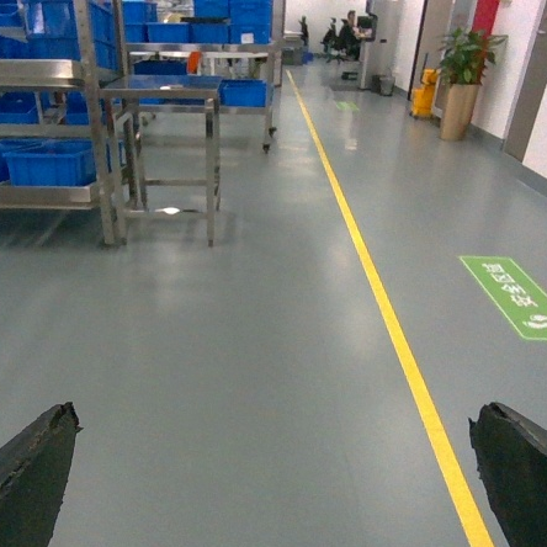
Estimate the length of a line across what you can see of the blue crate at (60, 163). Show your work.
Actual span ≈ 39.7 cm
Edge pixels: (8, 163), (94, 163)
Span in the image = 94 - 8 = 86 px
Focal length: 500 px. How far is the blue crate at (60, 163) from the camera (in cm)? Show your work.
Depth = focal length · actual span / span in the image = 500 · 39.7 / 86 = 230.8 cm
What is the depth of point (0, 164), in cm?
242.9
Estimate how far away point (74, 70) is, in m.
2.124
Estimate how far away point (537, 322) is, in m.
1.992
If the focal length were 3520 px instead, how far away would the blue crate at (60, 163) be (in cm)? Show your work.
Depth = focal length · actual span / span in the image = 3520 · 39.7 / 86 = 1624.9 cm
